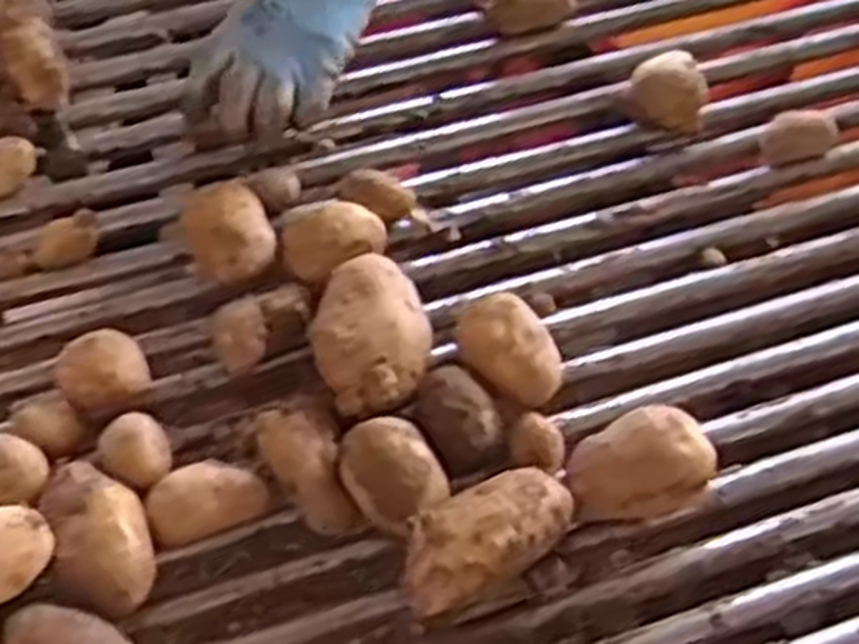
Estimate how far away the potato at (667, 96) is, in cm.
86.8
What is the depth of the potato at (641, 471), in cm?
68.6
